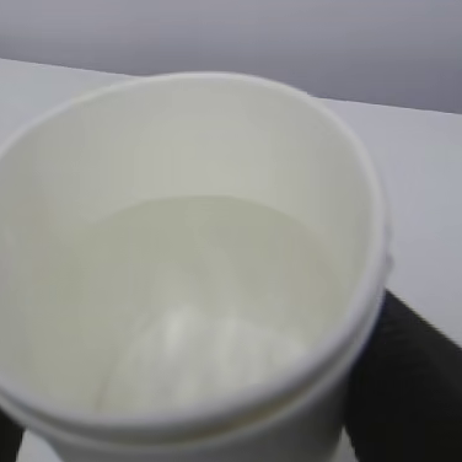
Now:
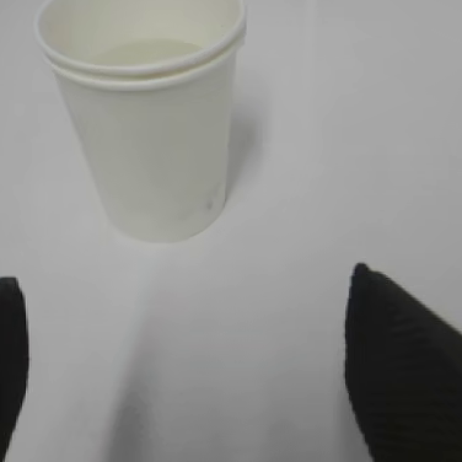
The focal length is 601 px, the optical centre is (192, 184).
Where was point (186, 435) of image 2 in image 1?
out of view
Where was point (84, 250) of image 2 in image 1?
out of view
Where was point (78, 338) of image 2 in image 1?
out of view
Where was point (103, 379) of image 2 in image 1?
out of view
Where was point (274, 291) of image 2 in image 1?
out of view
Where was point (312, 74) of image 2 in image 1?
out of view
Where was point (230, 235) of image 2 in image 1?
out of view
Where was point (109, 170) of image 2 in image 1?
out of view
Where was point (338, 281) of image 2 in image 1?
out of view
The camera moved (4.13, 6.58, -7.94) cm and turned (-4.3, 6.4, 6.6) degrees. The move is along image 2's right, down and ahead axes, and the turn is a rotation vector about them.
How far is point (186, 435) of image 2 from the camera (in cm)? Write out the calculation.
Same point in image 1: out of view, so can't triangulate
Depth ≈ 18.6 cm
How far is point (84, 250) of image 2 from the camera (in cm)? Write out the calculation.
Same point in image 1: out of view, so can't triangulate
Depth ≈ 24.7 cm
